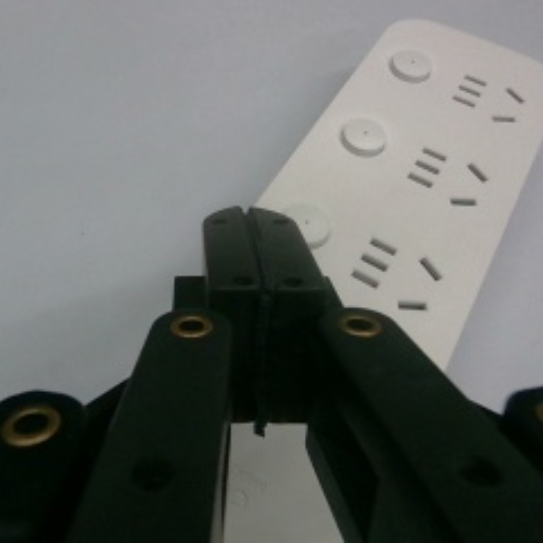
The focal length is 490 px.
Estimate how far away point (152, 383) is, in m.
0.065
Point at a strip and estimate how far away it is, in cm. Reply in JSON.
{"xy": [410, 193], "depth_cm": 15.6}
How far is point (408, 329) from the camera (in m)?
0.129
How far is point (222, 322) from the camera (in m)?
0.079
